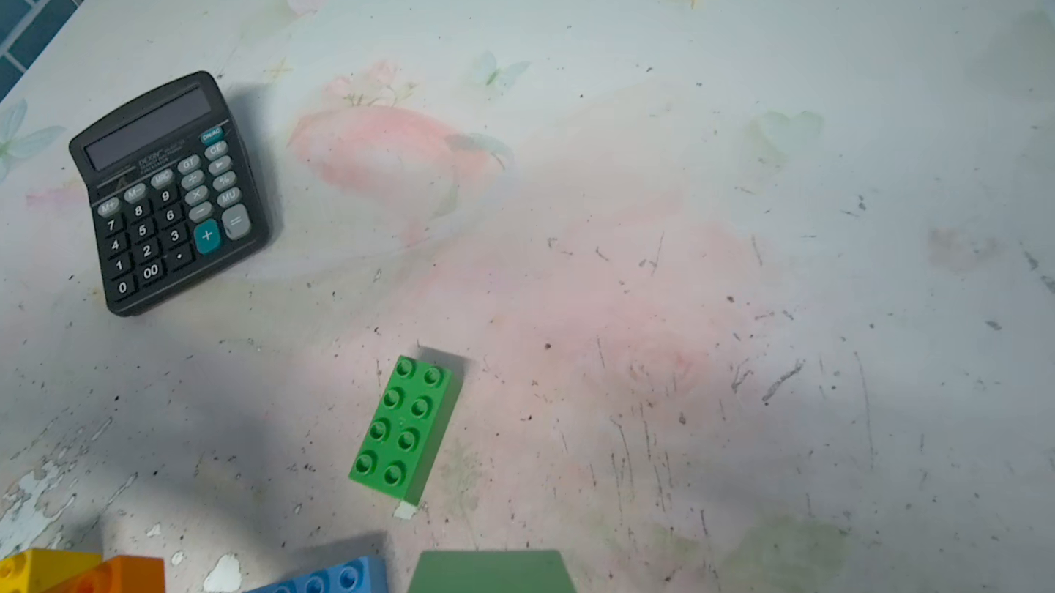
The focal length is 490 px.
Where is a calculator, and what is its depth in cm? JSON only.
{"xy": [158, 157], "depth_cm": 37.5}
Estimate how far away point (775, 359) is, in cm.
24.1
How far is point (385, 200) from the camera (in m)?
0.34
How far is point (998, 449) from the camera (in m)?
0.21
